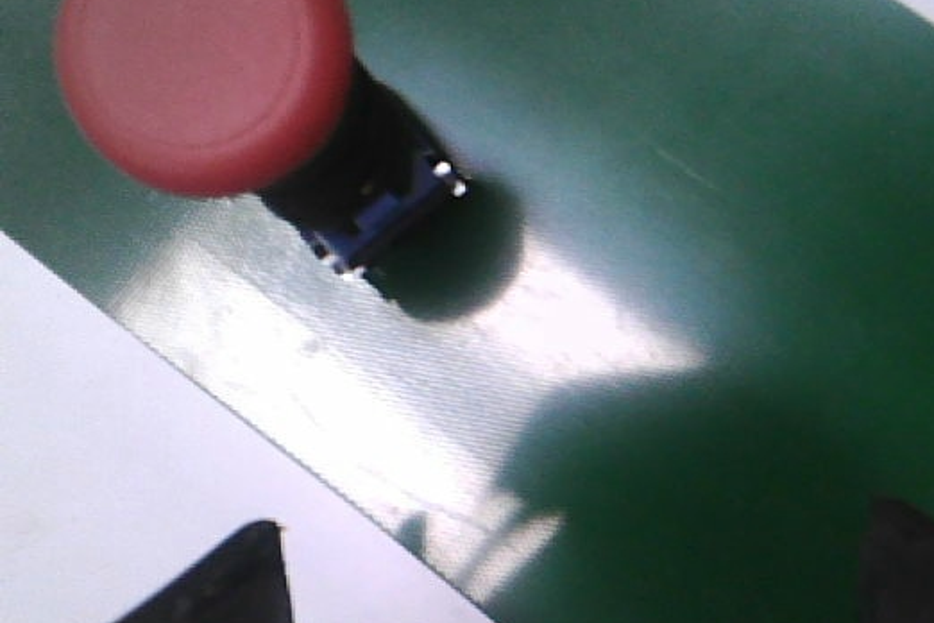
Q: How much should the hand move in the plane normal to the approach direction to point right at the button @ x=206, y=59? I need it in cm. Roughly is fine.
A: The gripper should go 4 cm left and 7 cm up.
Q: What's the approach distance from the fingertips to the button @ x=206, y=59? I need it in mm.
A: 7 mm more.
